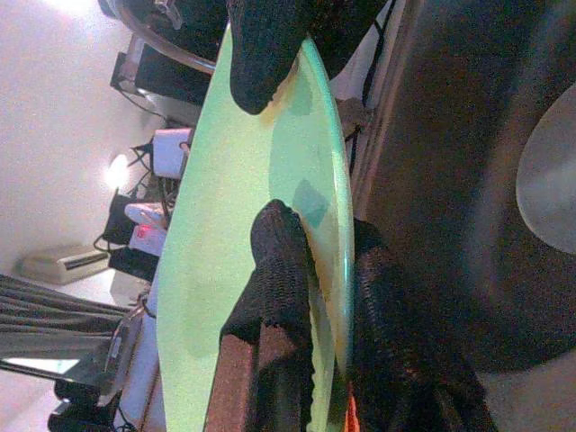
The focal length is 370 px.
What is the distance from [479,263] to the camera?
0.442 metres

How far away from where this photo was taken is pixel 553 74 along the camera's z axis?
17.05 inches

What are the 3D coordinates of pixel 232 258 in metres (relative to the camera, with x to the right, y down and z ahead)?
(-0.030, 0.019, 0.185)

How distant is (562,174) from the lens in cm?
30.9

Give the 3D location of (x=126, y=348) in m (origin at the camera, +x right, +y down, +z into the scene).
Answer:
(-0.223, 0.172, 0.489)

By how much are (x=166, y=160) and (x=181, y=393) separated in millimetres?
387

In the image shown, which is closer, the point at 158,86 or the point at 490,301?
the point at 490,301

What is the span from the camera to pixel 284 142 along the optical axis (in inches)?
5.58

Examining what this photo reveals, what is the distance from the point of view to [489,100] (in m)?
0.467

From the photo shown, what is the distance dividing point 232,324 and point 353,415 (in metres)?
0.028

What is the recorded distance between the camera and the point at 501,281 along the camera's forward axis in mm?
416

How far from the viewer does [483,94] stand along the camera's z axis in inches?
18.37

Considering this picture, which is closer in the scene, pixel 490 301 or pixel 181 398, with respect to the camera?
pixel 181 398

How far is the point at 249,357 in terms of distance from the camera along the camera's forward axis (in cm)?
6.3

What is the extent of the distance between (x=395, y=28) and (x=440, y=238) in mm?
314

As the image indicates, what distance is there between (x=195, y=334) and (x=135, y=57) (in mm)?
530

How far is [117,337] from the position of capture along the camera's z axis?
483 mm

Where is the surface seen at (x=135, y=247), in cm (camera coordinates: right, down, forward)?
(-26.1, 4.4, 60.7)

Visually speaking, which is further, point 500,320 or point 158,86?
point 158,86

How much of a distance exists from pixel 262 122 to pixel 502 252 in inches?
15.13

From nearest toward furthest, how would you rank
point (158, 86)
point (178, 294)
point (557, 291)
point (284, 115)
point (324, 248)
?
point (324, 248) < point (284, 115) < point (178, 294) < point (557, 291) < point (158, 86)

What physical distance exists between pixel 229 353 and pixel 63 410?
0.569 meters

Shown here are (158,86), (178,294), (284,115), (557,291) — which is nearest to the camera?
(284,115)
